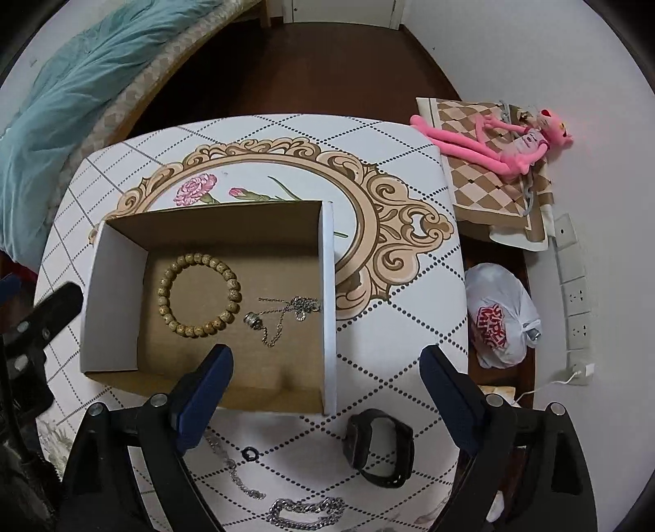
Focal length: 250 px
(1) Taking 2.5 in as the threshold, is the box @ (x=327, y=286) beyond it from the camera?
Solution: yes
(2) Taking 11 in as the threshold, is the table @ (x=409, y=327) beyond it from the camera?
Solution: no
(3) Taking 10 in as the threshold, is the white plastic bag @ (x=501, y=315) beyond it from the camera?
Solution: yes
(4) Taking 50 in as the threshold, is the pink plush toy @ (x=499, y=136) beyond it from the camera?
Solution: no
(5) Taking 40 in as the threshold, is the spot at (x=533, y=193) beyond it from the camera?
Solution: no
(6) Taking 3.3 in as the threshold, is the spot at (x=386, y=318) beyond it from the camera?
Solution: yes
